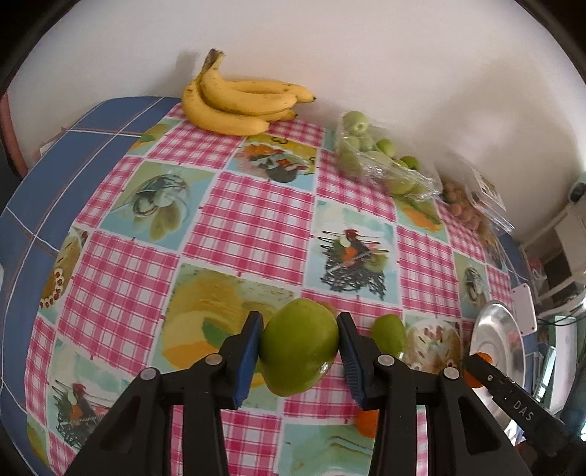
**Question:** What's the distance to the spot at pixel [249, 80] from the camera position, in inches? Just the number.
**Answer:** 11.9

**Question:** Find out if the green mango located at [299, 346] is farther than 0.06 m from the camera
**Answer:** yes

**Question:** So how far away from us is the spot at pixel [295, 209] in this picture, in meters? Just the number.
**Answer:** 0.255

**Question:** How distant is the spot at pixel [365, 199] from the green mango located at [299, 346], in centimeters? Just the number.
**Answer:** 25.6

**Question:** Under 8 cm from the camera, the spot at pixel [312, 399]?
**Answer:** no

